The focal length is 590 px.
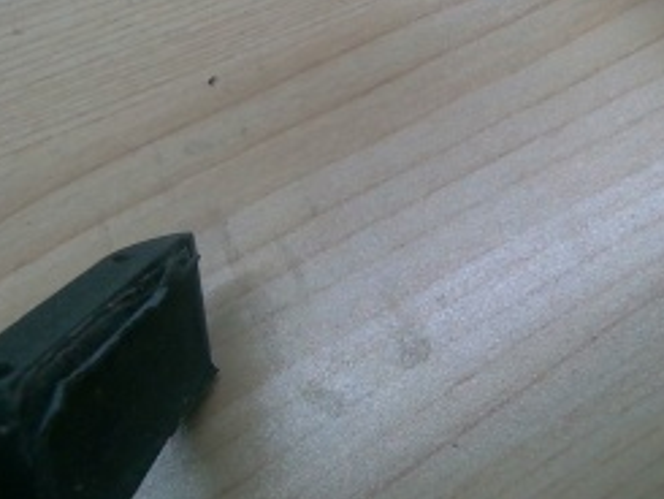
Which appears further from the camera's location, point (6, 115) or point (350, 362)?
point (6, 115)

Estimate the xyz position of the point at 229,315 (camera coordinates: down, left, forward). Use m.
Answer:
(0.011, 0.017, 0.107)

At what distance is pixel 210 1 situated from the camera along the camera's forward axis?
135 mm

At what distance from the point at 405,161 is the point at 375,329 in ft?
0.109

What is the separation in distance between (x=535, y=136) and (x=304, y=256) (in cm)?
5.0

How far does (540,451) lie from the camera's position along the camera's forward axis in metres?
0.091

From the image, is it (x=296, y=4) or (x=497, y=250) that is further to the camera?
(x=296, y=4)

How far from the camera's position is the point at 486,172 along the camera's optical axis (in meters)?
0.109

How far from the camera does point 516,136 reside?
0.111 meters

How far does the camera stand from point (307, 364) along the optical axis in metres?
0.102

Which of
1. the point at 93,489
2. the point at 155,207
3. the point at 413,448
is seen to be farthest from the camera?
the point at 155,207

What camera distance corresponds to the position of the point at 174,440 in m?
0.101

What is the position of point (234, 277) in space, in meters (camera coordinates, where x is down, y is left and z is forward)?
(0.005, 0.017, 0.109)

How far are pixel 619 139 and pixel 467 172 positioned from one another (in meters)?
0.031

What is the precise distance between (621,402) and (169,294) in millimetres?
71

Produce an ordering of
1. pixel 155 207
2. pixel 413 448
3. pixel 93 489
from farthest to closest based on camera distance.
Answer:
pixel 155 207 → pixel 413 448 → pixel 93 489

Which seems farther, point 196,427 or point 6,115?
point 6,115

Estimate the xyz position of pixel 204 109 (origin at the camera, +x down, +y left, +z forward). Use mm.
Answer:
(-28, 25, 124)

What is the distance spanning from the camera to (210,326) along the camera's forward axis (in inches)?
4.21

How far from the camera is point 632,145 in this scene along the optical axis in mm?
106

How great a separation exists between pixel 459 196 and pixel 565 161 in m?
0.022

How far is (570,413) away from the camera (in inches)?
3.61

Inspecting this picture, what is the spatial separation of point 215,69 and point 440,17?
1.94 inches
